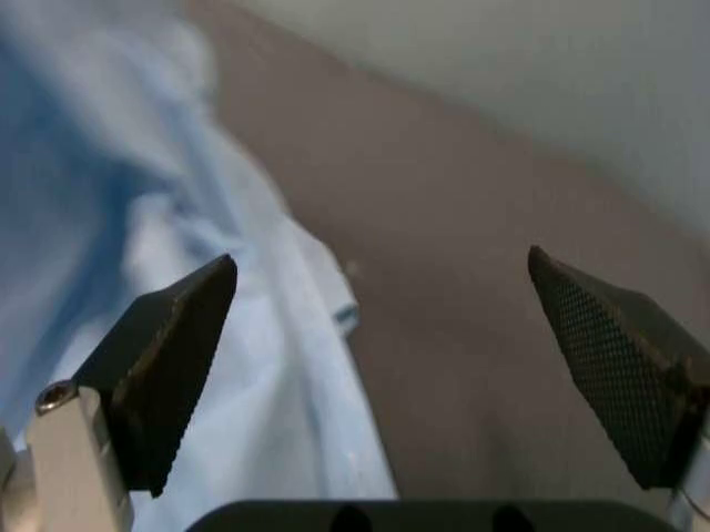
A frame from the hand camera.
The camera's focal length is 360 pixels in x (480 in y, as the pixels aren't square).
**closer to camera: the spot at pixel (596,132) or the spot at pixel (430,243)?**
the spot at pixel (430,243)

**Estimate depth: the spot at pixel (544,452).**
0.254 meters

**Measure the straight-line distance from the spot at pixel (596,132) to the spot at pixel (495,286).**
0.213 meters

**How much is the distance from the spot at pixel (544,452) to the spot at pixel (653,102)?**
0.310 meters

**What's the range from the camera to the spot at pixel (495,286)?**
0.324 meters

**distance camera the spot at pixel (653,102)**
0.369 meters

